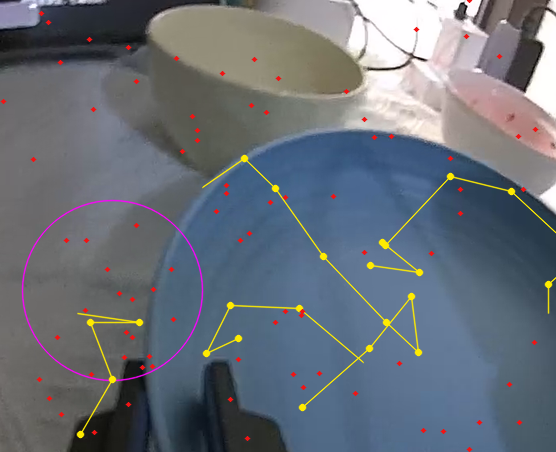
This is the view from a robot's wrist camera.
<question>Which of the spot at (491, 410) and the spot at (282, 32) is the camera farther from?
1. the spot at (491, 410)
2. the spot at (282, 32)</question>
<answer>2.</answer>
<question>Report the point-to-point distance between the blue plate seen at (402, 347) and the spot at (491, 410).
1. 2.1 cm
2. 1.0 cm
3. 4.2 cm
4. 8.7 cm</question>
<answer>3.</answer>
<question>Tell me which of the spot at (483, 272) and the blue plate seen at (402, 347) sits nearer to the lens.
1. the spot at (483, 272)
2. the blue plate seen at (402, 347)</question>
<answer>2.</answer>
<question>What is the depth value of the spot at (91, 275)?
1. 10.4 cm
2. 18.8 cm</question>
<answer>2.</answer>
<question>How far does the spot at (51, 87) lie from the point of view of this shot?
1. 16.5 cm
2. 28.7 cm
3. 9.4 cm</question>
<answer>2.</answer>
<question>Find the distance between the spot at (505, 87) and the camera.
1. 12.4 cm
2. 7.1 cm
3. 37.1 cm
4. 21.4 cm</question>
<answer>3.</answer>
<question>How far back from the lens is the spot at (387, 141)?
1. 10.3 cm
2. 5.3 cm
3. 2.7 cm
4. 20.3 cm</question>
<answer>4.</answer>
